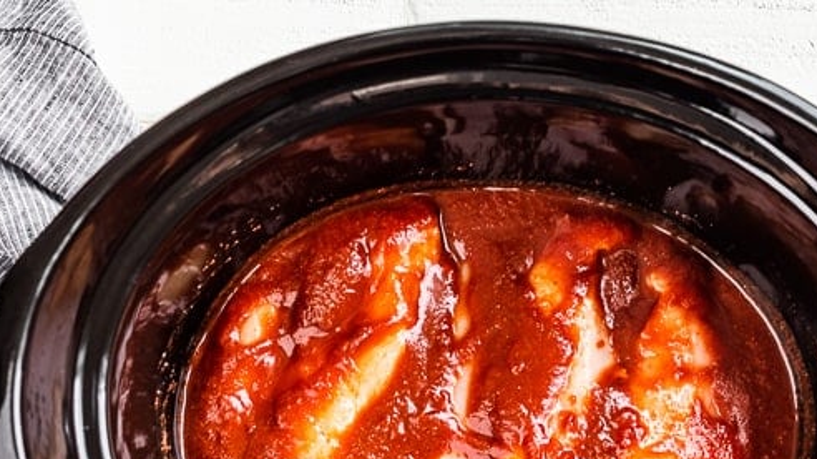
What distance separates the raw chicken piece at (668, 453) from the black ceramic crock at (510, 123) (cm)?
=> ~14.5 cm
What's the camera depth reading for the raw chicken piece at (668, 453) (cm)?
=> ~66.3 cm
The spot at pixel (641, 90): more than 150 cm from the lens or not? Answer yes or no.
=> no
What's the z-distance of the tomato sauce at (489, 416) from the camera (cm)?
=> ~66.3 cm
